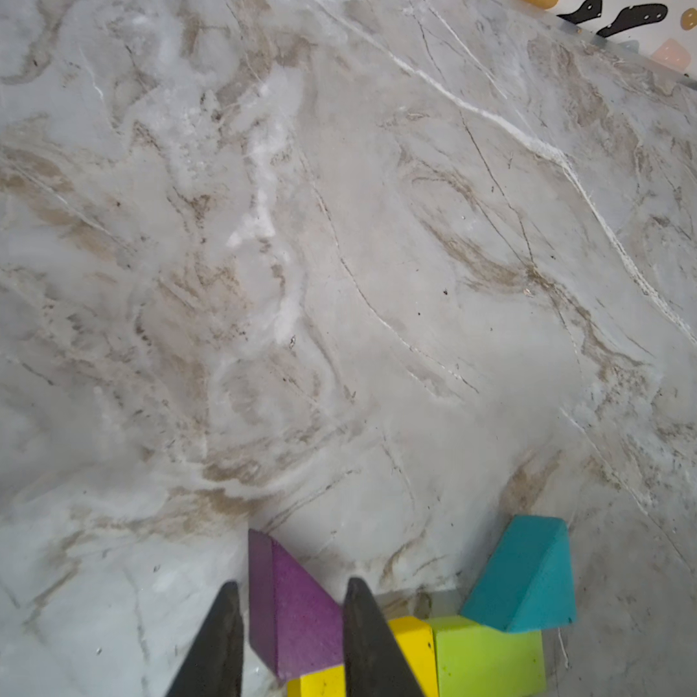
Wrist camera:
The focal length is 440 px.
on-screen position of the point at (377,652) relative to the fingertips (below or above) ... below
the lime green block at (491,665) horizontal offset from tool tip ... right by 3in
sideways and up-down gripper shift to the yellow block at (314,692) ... right by 0in; down by 3in
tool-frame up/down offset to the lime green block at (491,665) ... down by 4in
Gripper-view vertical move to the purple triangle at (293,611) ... down
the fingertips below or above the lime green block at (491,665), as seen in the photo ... above
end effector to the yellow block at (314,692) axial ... 1in
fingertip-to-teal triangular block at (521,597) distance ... 6in
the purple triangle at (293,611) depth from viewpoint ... 6in
